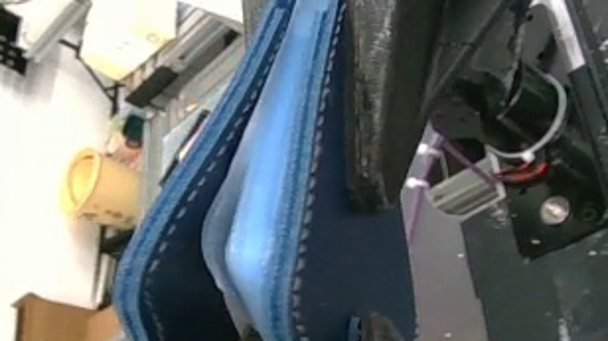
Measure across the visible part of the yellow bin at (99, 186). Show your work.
Real size ≈ 21.2 cm
Edges: (94, 220), (113, 160)
Size in the image = √((113 - 94)² + (220 - 160)²) = 63 px
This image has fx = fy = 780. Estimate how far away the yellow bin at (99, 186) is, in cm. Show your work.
Distance from the camera = focal length × real size / size in the image = 780 × 21.2 / 63 = 262.5 cm
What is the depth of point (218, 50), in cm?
99.2
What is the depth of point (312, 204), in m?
0.11
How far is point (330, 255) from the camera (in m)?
0.12
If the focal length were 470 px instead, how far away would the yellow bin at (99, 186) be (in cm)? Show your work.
Distance from the camera = focal length × real size / size in the image = 470 × 21.2 / 63 = 158.2 cm
